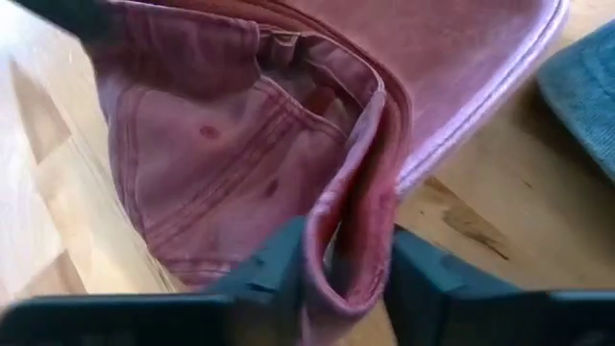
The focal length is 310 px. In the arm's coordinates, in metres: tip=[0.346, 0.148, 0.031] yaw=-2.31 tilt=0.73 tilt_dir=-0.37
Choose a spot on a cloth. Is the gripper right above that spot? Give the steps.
Cloth: pixel (578, 72)
Where the gripper would land: (361, 240)
Offset right in the image ≈ 0.093 m
Offset up in the image ≈ 0.062 m
Image right, in the arm's axes = (cos(yaw), sin(yaw)) = (cos(-2.31), sin(-2.31)) = (-0.674, -0.739)
Image up, in the arm's axes = (-sin(yaw), cos(yaw)) = (0.739, -0.674)
Move = offset right × image right + offset up × image up = 0.093 × (-0.674, -0.739) + 0.062 × (0.739, -0.674) = (-0.017, -0.111) m
New position = tip + move = (0.346, 0.148) + (-0.017, -0.111) = (0.329, 0.037) m
Length of the move = √((-0.017)² + (-0.111)²) = 0.112 m
Lined up (within 0.02 m)? 0.112 ≥ 0.02, so no
